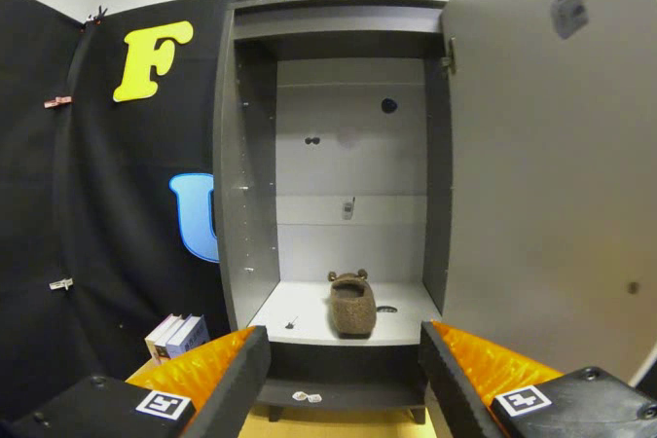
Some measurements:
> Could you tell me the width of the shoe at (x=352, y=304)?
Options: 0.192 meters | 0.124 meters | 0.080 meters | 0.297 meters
0.080 meters
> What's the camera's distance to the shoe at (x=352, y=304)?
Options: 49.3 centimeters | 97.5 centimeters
49.3 centimeters
